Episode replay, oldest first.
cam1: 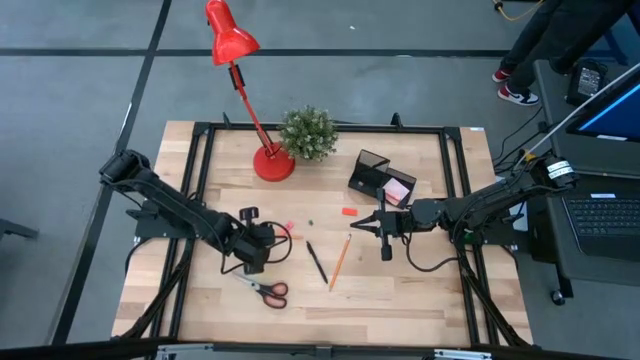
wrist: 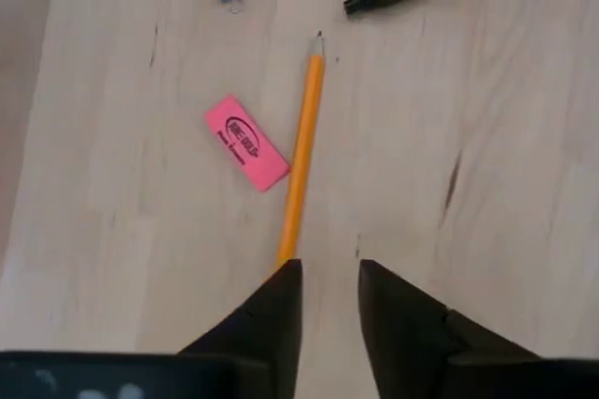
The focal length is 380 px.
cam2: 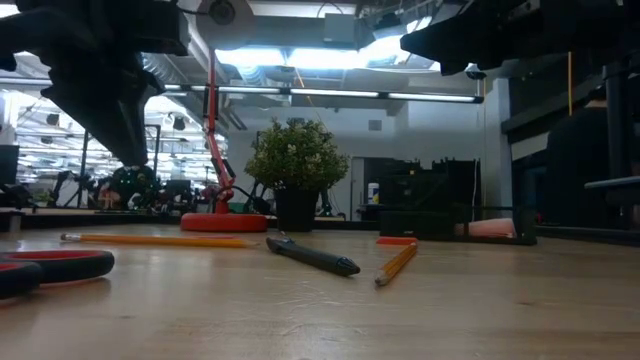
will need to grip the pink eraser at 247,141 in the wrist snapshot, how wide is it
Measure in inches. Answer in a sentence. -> It's about 0.7 inches across.
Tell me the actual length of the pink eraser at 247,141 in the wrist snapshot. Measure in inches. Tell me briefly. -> About 2.0 inches, I think.
